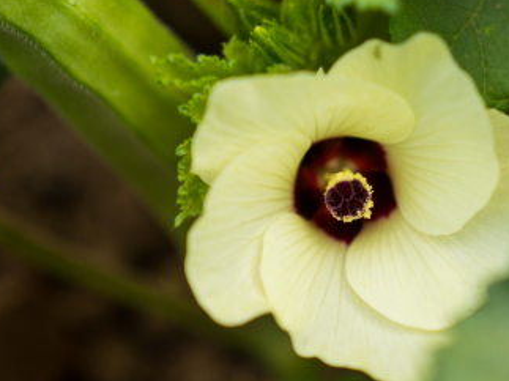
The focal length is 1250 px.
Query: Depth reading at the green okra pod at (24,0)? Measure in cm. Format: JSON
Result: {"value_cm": 23.2}
